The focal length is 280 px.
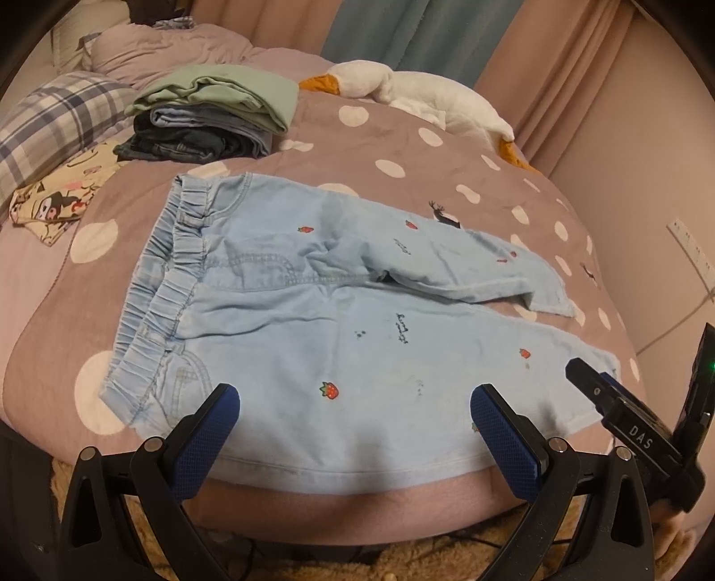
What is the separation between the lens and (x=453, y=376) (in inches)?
9.96

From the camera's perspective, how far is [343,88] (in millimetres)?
613

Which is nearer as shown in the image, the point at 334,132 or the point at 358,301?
the point at 358,301

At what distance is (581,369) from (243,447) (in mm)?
245

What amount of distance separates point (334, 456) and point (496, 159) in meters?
0.852

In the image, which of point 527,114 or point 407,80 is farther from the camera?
point 527,114

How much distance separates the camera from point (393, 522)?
16.0cm

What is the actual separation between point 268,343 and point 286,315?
0.030m

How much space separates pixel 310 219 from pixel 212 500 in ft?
0.979

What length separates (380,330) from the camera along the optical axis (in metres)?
0.258

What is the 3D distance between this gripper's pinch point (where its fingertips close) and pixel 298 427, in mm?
84

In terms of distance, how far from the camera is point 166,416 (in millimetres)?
143

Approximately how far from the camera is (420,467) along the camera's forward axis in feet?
0.624

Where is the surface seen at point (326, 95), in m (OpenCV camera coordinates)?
(-0.072, -0.497, 0.510)

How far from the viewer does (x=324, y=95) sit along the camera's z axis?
0.508m

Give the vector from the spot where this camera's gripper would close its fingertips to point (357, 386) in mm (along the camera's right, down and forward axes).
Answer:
(1, 31, 86)

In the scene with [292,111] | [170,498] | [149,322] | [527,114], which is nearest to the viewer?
[170,498]

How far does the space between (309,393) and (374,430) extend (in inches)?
2.32

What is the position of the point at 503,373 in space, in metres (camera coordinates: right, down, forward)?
(0.168, 0.078, 0.277)

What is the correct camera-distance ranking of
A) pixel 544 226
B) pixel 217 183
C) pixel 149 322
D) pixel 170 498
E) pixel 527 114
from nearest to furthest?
1. pixel 170 498
2. pixel 149 322
3. pixel 217 183
4. pixel 544 226
5. pixel 527 114

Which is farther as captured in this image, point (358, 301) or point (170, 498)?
point (358, 301)

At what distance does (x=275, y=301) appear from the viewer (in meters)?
0.228

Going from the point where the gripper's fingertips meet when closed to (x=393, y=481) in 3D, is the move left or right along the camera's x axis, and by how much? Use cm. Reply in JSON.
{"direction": "right", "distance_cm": 2.9}

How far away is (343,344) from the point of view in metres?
0.234

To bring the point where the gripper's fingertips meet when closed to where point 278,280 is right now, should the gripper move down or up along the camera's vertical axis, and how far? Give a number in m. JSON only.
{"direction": "up", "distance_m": 0.057}

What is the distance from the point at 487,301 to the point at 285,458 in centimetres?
31.2

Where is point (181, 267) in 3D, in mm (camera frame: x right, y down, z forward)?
(-158, -34, 210)
